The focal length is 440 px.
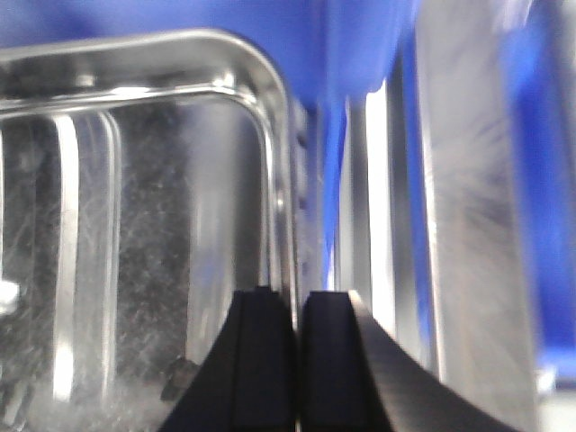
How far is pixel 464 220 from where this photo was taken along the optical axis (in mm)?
196

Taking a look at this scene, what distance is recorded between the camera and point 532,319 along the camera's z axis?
185 mm

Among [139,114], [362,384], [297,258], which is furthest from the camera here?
[139,114]

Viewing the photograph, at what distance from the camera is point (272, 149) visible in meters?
0.173

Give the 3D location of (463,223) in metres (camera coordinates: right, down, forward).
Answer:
(0.077, 0.009, 0.196)

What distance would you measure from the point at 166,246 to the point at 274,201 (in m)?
0.049

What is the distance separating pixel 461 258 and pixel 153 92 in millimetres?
147

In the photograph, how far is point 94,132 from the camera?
186mm

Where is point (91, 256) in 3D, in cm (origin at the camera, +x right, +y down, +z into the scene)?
(-8.0, 2.2, 18.2)

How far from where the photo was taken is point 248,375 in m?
0.082

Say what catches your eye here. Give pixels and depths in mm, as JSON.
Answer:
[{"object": "steel rail", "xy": [467, 226], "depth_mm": 195}]

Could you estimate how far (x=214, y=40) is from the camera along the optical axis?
0.152 metres

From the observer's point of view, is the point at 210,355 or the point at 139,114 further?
the point at 139,114

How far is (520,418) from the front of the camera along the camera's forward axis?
177 mm

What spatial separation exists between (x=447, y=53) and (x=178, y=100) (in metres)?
0.131

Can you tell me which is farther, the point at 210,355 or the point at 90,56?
the point at 90,56

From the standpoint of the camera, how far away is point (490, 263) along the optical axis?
190mm

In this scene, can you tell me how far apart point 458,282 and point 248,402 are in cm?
14.2
